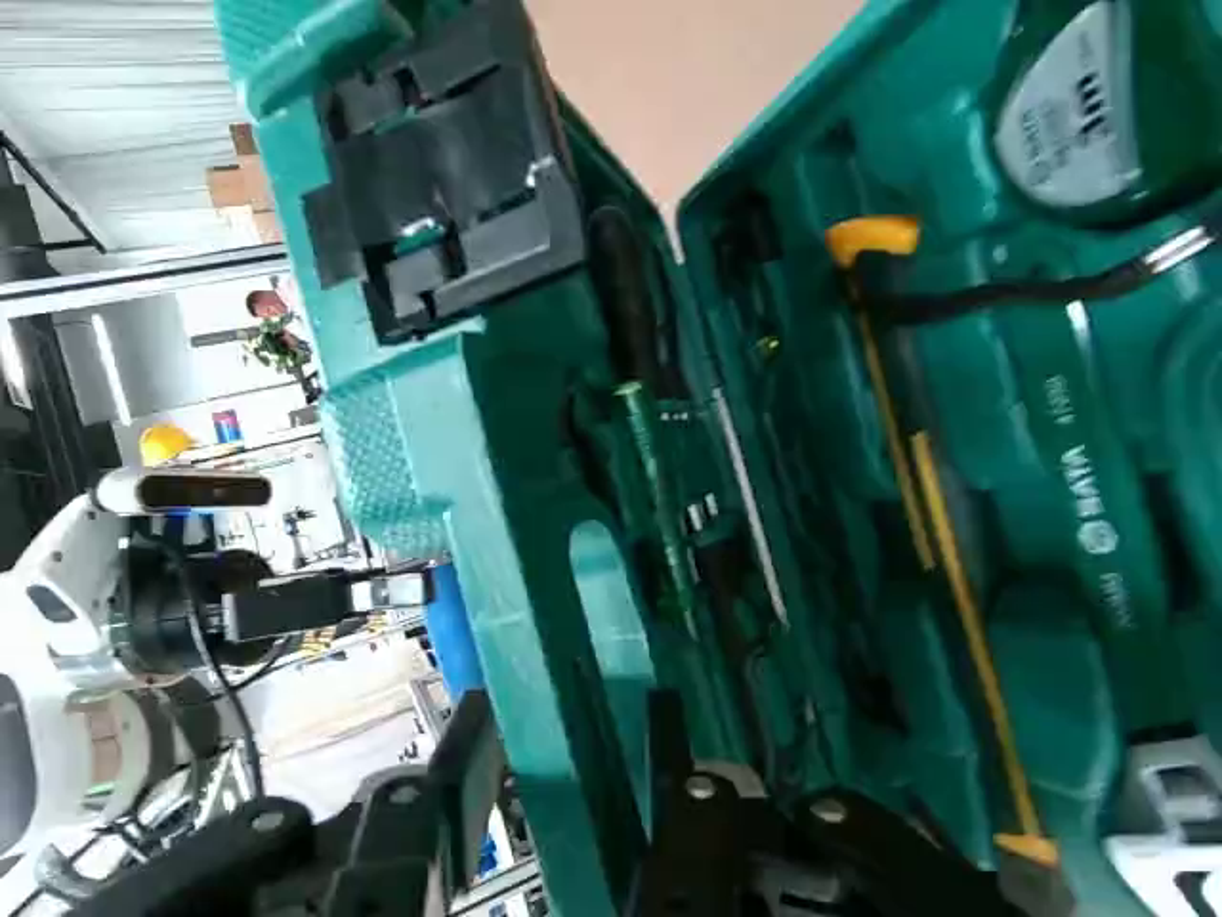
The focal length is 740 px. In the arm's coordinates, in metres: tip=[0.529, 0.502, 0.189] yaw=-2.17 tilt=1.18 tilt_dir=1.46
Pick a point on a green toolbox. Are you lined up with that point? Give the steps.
Green toolbox: pixel (854, 476)
Going straight down, the gripper lands at: (1083, 519)
Offset right in the image ≈ -0.088 m
Offset up in the image ≈ -0.037 m (measured in the arm's xy plane; from this camera angle, the point appears above the landing spot)
Image right, in the arm's axes = (cos(yaw), sin(yaw)) = (cos(-2.17), sin(-2.17)) = (-0.564, -0.826)
Image up, in the arm's axes = (-sin(yaw), cos(yaw)) = (0.826, -0.564)
Move = offset right × image right + offset up × image up = -0.088 × (-0.564, -0.826) + (-0.037) × (0.826, -0.564) = (0.019, 0.094) m
Goal = tip + move = (0.529, 0.502) + (0.019, 0.094) = (0.548, 0.596) m
Distance to move = √(0.019² + 0.094²) = 0.096 m
Lined up (within 0.02 m)? 0.096 ≥ 0.02, so no
